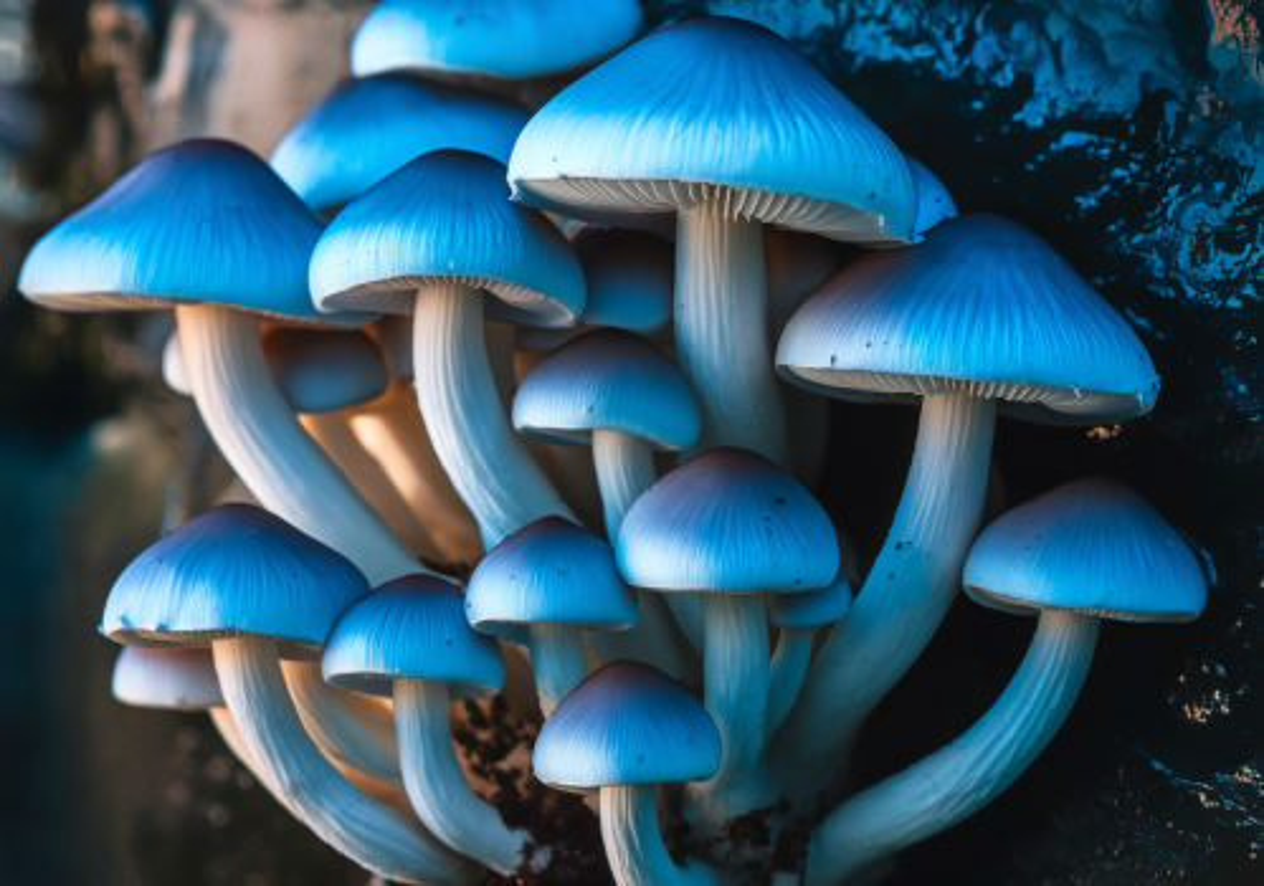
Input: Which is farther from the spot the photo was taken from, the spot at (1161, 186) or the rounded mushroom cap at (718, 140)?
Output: the spot at (1161, 186)
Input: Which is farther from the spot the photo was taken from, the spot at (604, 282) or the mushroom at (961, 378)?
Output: the spot at (604, 282)
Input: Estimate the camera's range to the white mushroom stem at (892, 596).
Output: around 22.5cm
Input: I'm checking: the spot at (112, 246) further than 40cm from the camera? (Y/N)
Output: N
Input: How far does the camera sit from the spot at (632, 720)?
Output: around 19.7cm
